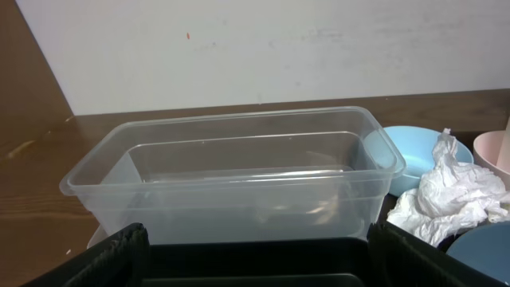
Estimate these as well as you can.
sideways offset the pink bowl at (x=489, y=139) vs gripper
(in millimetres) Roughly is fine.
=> Right 303 mm.
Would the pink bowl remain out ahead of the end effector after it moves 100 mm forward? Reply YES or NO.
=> YES.
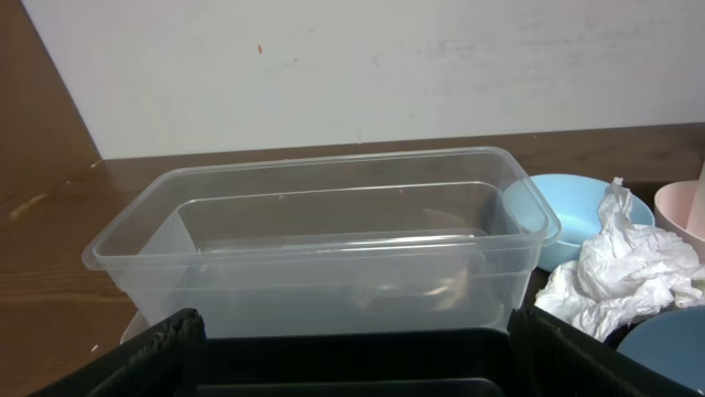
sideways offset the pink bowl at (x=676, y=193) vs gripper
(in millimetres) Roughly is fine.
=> Right 303 mm.
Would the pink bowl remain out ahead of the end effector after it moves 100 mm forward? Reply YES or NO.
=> YES.
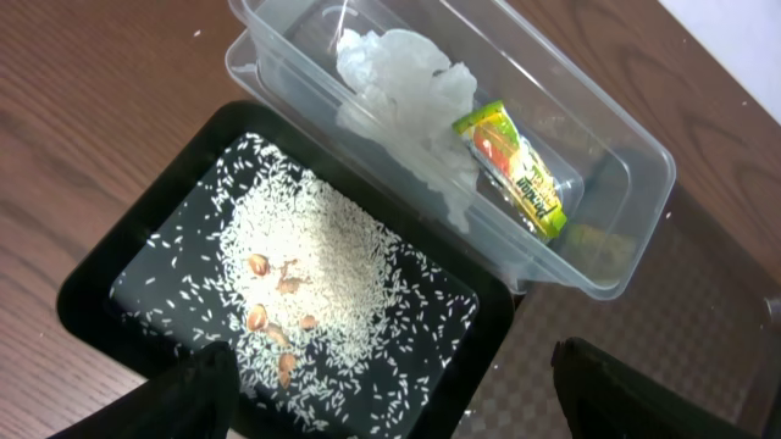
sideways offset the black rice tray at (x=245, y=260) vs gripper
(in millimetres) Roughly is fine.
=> Left 111 mm.
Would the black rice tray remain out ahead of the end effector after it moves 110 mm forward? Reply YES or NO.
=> YES.
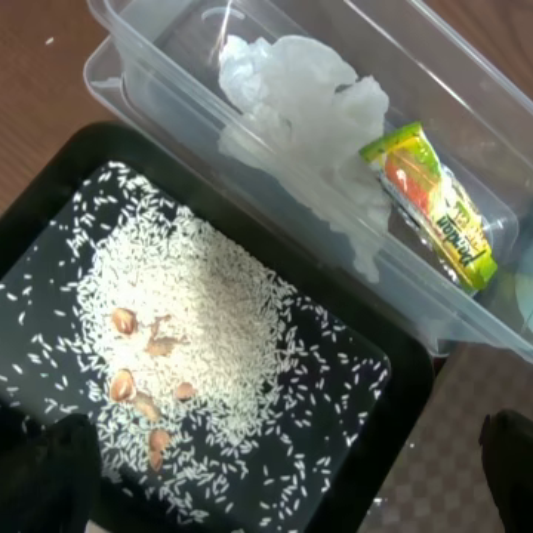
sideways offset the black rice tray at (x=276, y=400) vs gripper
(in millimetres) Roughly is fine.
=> Left 7 mm.
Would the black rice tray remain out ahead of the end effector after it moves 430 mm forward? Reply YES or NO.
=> NO.
